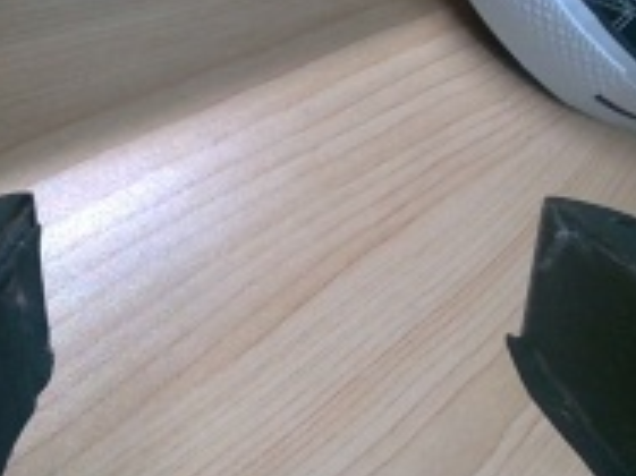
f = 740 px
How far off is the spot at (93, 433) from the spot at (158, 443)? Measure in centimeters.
1.5 centimeters.

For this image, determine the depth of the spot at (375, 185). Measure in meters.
0.244 meters.

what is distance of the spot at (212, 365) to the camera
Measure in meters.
0.183 meters.

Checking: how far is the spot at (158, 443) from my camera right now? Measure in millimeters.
167 millimeters.

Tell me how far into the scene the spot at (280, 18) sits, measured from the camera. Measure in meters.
0.258 meters.

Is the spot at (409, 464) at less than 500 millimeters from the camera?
Yes.

